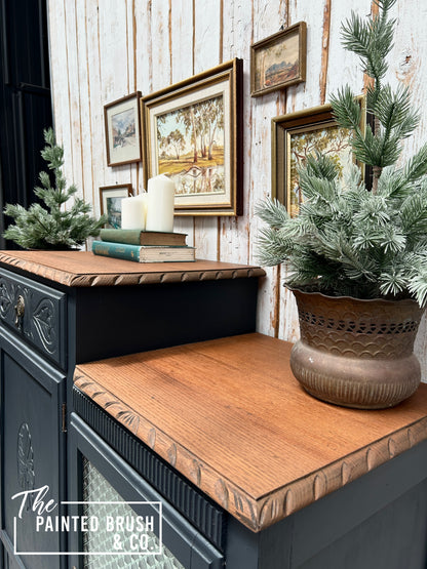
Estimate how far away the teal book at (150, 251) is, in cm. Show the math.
Edge pixels: (92, 250), (195, 256)
Real span ≈ 27.6 cm
Span in the image = √((195 − 92)² + (256 − 250)²) = 103 px
Focal length ≈ 420 px
Depth = focal length × real span ÷ span in the image = 420 × 27.6 ÷ 103 = 112.5 cm
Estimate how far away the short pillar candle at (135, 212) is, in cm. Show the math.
Edge pixels: (140, 194), (140, 230)
Real span ≈ 10.5 cm
Span in the image = 230 − 194 = 36 px
Depth = focal length × real span ÷ span in the image = 420 × 10.5 ÷ 36 = 122.5 cm
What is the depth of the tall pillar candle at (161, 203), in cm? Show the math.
Edge pixels: (161, 174), (159, 231)
Real span ≈ 16.1 cm
Span in the image = √((161 − 159)² + (231 − 174)²) = 57 px
Depth = focal length × real span ÷ span in the image = 420 × 16.1 ÷ 57 = 118.6 cm
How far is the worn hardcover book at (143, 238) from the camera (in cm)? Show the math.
Edge pixels: (99, 235), (186, 240)
Real span ≈ 23.5 cm
Span in the image = √((186 − 99)² + (240 − 235)²) = 87 px
Depth = focal length × real span ÷ span in the image = 420 × 23.5 ÷ 87 = 113.4 cm
